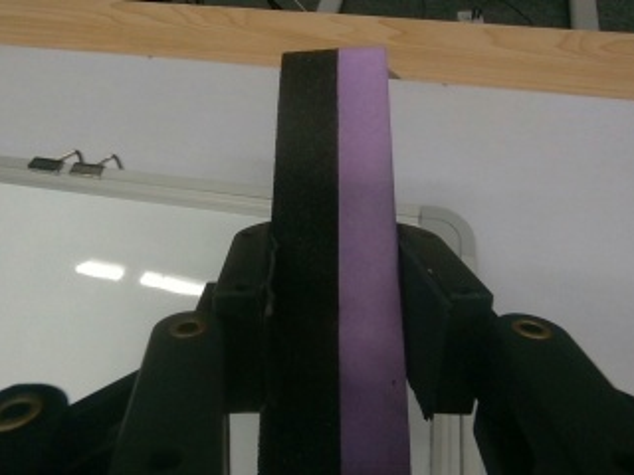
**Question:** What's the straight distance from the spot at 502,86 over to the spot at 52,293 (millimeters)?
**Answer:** around 301 millimeters

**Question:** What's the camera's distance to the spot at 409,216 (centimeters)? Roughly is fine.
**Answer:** around 21 centimeters

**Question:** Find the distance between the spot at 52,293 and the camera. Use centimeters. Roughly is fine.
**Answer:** around 19 centimeters

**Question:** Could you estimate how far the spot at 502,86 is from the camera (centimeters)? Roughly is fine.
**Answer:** around 30 centimeters

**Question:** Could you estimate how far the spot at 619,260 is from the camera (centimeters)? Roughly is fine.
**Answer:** around 21 centimeters

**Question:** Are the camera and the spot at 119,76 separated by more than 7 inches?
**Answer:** yes

